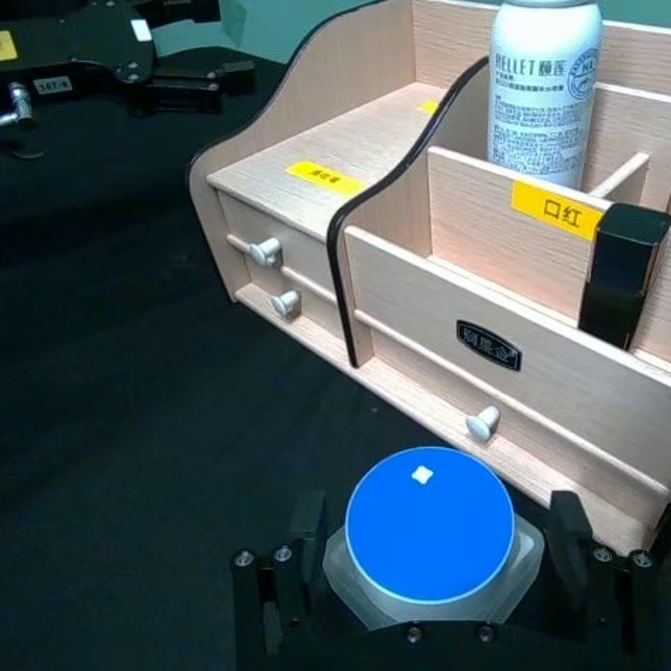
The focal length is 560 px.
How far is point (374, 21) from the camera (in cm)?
33.7
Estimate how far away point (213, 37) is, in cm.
78.8
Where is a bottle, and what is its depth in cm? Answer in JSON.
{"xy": [546, 35], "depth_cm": 20.2}
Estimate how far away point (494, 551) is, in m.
0.164
